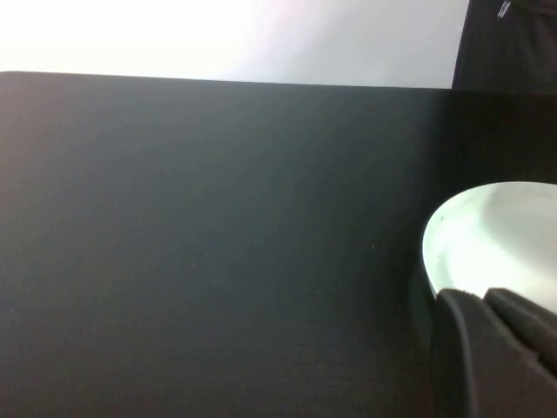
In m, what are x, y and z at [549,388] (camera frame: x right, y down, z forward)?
(0.035, 0.022, 0.067)

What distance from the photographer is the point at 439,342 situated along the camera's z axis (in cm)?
10.9

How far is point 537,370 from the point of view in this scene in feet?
0.240

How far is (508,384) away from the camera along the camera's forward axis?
0.068m

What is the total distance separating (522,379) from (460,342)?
19mm

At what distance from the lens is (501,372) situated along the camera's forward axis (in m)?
0.072

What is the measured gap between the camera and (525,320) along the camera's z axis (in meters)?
0.094

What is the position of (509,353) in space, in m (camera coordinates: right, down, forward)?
(0.035, 0.020, 0.079)

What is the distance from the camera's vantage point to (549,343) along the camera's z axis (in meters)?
0.087

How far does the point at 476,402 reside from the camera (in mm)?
62

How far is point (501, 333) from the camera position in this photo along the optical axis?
0.282 feet

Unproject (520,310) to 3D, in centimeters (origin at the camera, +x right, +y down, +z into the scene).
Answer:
(4.5, 1.7, 9.7)

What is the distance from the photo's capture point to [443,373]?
10.4cm
